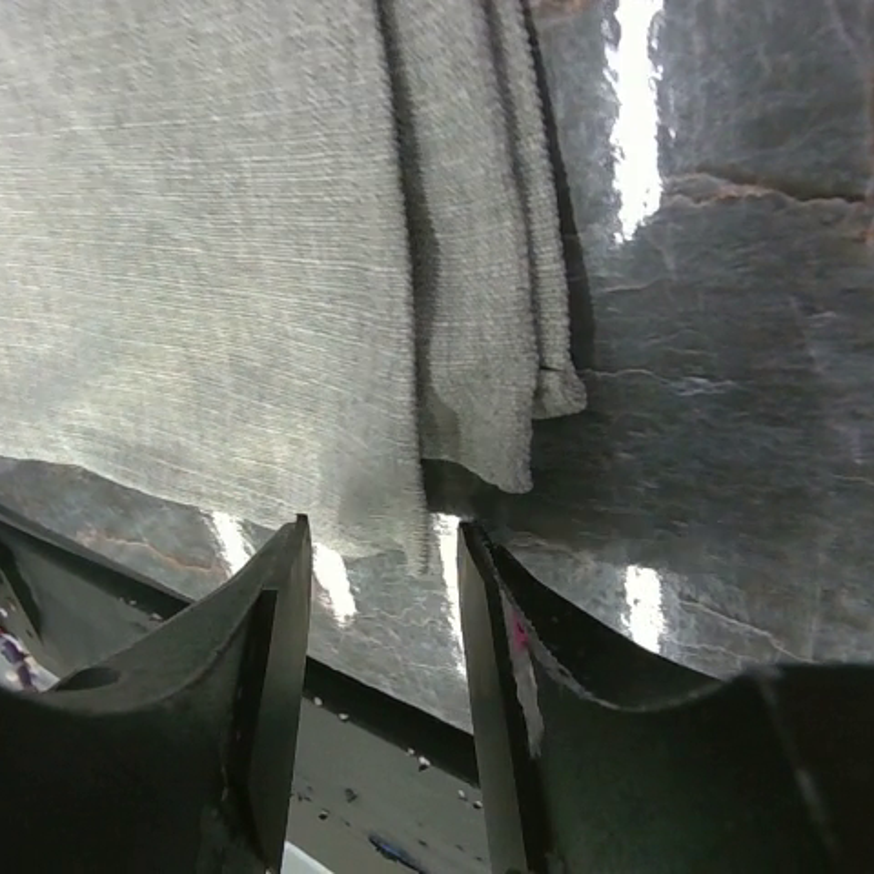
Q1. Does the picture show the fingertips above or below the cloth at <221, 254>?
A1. below

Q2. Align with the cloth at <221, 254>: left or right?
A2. left

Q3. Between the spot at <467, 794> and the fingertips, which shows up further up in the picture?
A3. the fingertips

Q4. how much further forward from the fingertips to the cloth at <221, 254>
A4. 49 mm

